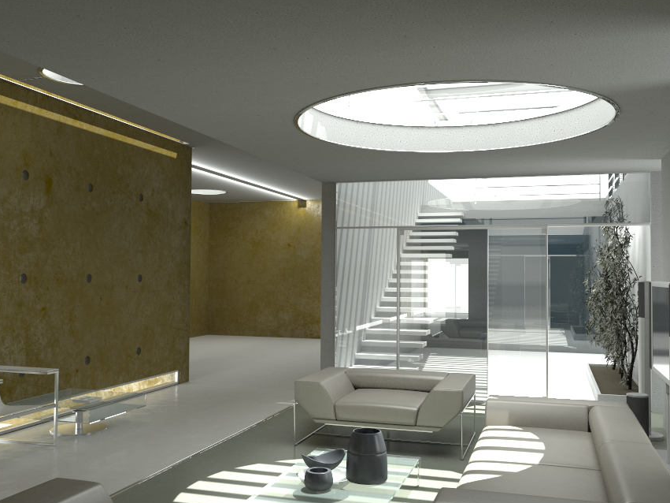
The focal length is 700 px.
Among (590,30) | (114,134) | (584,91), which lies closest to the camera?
(590,30)

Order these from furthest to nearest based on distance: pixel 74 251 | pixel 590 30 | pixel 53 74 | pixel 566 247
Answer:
pixel 566 247 → pixel 74 251 → pixel 53 74 → pixel 590 30

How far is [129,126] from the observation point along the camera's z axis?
27.7ft

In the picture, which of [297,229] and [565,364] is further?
[297,229]

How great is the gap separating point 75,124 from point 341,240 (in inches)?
136

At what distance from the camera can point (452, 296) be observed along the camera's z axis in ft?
27.8

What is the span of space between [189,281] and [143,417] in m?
2.84

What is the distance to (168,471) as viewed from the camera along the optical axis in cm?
532

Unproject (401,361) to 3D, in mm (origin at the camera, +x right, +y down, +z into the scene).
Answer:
(826, 1356, 8621)

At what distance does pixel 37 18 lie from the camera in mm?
3285

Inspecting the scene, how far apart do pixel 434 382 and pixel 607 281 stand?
455cm

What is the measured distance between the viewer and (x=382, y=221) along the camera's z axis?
8800mm

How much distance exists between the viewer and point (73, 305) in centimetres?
743

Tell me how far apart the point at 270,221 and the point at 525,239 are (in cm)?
954

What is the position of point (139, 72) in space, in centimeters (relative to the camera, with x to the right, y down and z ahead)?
(-117, -106, 416)

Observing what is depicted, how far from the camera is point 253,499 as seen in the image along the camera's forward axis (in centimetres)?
405

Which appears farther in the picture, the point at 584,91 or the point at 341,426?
the point at 341,426

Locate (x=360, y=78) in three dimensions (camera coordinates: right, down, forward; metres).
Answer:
(0.15, -1.05, 4.26)

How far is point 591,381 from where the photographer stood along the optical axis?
30.6 feet

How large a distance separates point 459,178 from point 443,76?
14.5 ft

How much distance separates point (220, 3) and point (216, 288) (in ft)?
47.8

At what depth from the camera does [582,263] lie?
13.9m

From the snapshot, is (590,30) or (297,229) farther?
(297,229)
